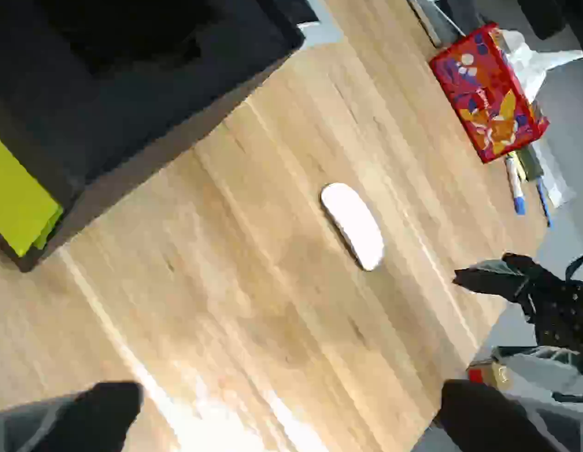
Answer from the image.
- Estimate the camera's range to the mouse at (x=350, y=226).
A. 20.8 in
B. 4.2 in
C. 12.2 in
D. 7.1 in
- A. 20.8 in
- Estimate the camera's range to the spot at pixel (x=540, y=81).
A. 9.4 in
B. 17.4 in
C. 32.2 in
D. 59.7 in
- C. 32.2 in
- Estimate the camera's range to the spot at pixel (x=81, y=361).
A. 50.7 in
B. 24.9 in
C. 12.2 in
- C. 12.2 in
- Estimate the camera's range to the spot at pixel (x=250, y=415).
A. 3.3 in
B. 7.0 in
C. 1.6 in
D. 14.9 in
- D. 14.9 in
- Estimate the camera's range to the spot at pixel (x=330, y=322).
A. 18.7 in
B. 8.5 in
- A. 18.7 in
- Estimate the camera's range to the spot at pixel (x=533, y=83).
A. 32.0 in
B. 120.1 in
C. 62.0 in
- A. 32.0 in
